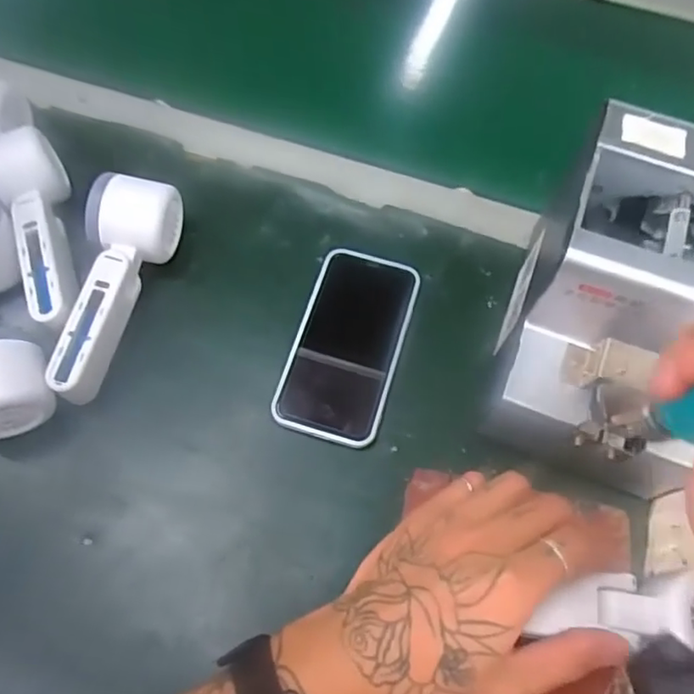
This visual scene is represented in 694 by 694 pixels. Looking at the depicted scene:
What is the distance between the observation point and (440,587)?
0.944ft

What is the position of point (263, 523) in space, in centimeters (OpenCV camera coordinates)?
(-5.3, 11.2, 38.8)

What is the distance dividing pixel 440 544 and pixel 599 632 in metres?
0.086

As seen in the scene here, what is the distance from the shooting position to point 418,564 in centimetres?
30.2

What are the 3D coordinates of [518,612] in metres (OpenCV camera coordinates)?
(0.078, 0.121, 0.277)

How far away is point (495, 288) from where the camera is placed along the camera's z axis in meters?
0.469

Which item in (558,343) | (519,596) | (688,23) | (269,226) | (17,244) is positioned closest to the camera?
(519,596)

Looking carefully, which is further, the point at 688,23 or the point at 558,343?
the point at 688,23

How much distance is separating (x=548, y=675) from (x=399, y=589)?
7.9 cm

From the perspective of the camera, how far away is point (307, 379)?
0.420m

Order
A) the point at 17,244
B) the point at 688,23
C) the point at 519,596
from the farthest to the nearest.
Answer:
the point at 688,23 → the point at 17,244 → the point at 519,596

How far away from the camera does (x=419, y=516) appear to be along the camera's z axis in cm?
33.1

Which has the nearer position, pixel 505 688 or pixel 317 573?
pixel 505 688

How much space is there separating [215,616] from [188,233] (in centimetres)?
27.4

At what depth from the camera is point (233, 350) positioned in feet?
1.395

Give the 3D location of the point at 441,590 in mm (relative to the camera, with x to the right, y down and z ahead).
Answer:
(45, 115, 286)

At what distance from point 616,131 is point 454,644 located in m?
0.284

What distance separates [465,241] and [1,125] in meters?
0.361

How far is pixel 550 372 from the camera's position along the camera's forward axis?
0.355 meters

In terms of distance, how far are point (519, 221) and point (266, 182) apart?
0.207m

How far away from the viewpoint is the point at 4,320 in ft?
1.422

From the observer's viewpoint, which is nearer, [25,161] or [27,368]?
[27,368]

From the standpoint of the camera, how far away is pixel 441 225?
1.566 feet
